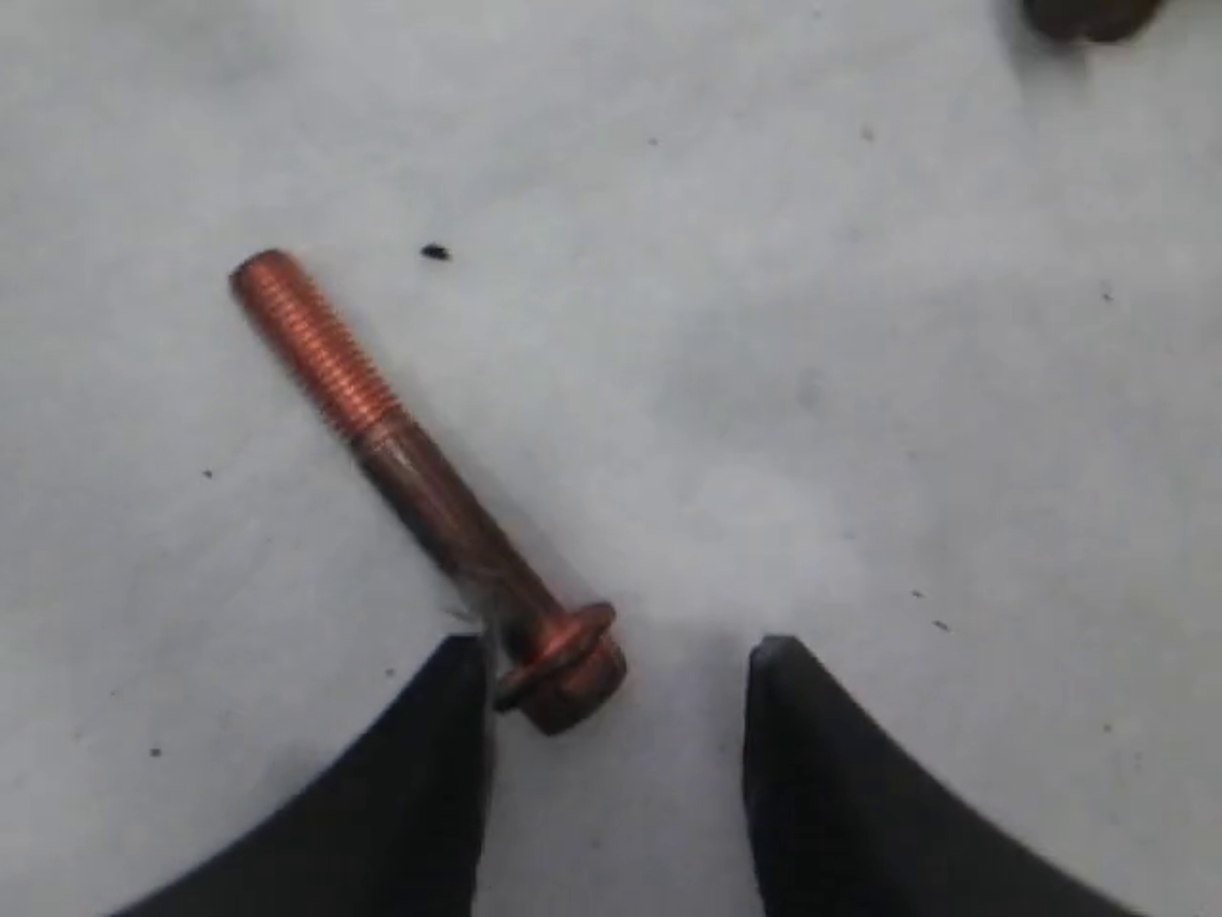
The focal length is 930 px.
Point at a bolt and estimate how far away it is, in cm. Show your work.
Location: (411, 476)
Edge pixels: (311, 278), (590, 713)
Size in pixels = sqrt((590 - 311)**2 + (713 - 278)**2) = 517 px
Real size ~ 7.1 cm
Distance = focal length * real size / size in pixels = 930 * 7.1 / 517 = 12.8 cm
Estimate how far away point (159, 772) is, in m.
0.137
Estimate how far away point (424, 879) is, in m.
0.062
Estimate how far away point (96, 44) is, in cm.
12.3
